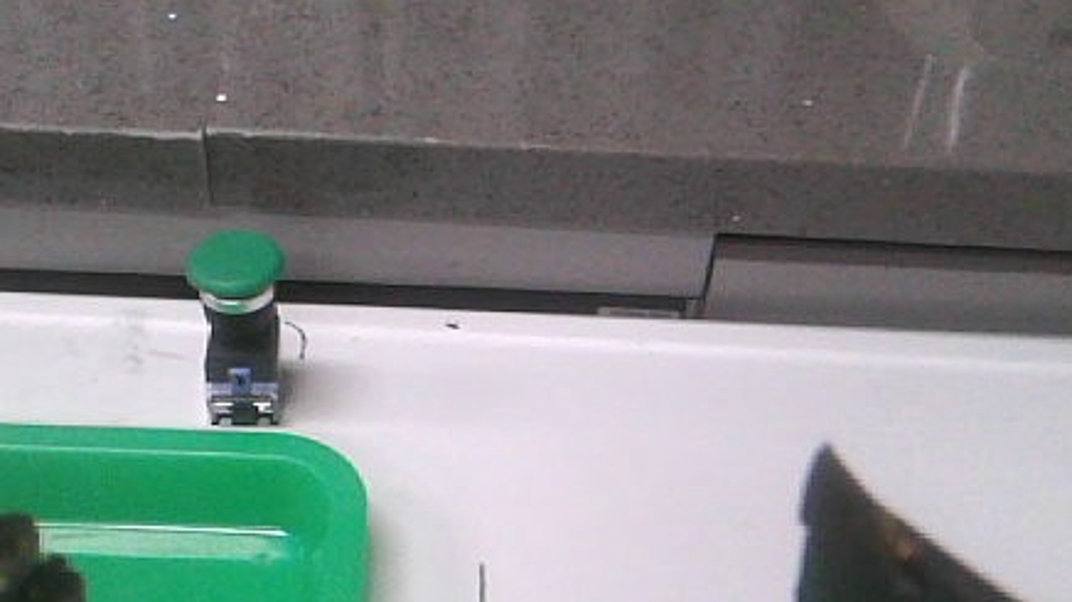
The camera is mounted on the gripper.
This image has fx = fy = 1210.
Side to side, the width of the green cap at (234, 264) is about 3.7cm.
